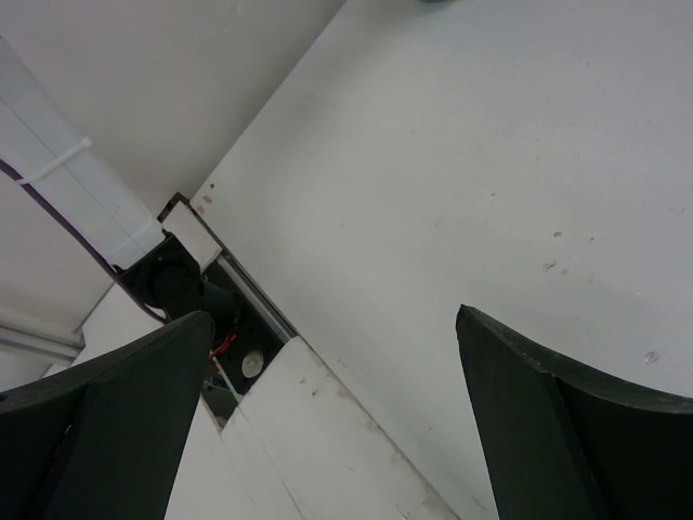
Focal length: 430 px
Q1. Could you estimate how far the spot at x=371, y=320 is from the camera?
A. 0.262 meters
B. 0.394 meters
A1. B

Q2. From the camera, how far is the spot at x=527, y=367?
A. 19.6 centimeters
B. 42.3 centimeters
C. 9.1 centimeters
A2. C

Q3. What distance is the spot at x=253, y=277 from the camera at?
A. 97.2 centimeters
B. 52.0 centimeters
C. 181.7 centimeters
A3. B

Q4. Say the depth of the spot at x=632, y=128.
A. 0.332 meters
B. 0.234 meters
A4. A

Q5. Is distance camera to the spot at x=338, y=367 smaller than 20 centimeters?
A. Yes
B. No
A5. B

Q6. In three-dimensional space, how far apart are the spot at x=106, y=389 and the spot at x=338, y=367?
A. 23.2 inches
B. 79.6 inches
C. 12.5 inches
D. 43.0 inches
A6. C

